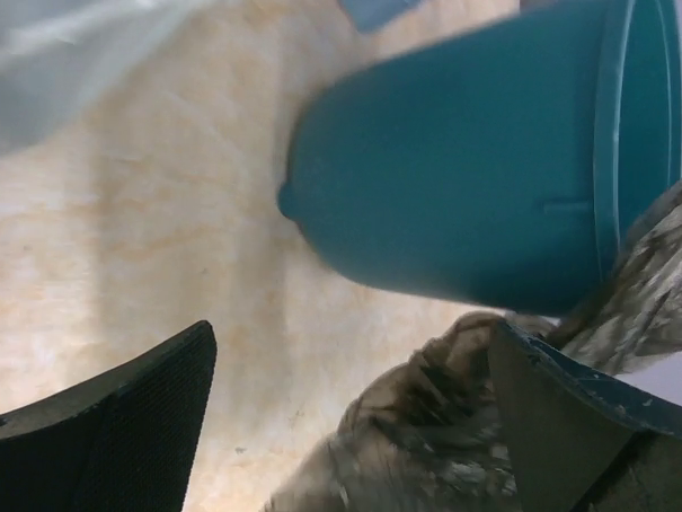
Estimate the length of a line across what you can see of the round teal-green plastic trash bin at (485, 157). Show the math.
True span ≈ 33.5 cm
Edge pixels: (289, 157), (680, 157)
Span in the image = 680 − 289 = 391 px
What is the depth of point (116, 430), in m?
0.087
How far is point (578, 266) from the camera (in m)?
0.264
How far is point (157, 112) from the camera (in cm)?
34.2
